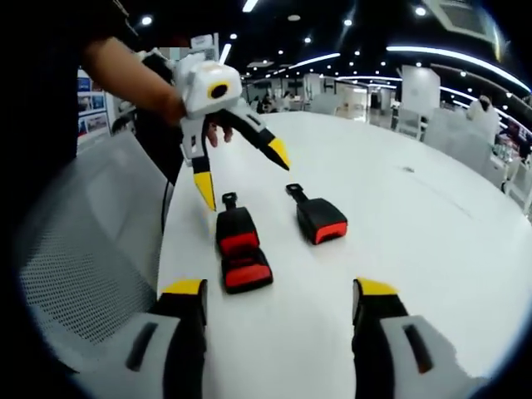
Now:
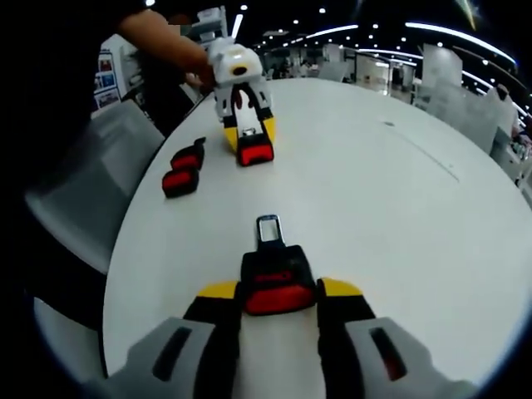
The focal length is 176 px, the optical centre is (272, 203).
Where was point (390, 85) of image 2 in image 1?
[368, 110]
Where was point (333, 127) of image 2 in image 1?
[369, 180]
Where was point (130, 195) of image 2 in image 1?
[147, 272]
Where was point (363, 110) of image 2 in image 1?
[377, 152]
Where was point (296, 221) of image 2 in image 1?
hidden
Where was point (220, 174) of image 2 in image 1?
[291, 254]
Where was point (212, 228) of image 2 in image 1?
[323, 330]
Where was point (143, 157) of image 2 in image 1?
[152, 213]
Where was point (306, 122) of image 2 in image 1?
[341, 174]
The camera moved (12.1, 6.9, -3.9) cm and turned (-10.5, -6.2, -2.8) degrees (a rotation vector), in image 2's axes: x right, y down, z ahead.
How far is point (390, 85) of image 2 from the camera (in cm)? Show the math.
Same point in image 1: (368, 110)
Lens distortion: too large to triangulate
Estimated depth ≈ 362.8 cm
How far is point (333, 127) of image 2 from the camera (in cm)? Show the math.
Same point in image 1: (369, 180)
Lens distortion: too large to triangulate
Estimated depth ≈ 34.9 cm
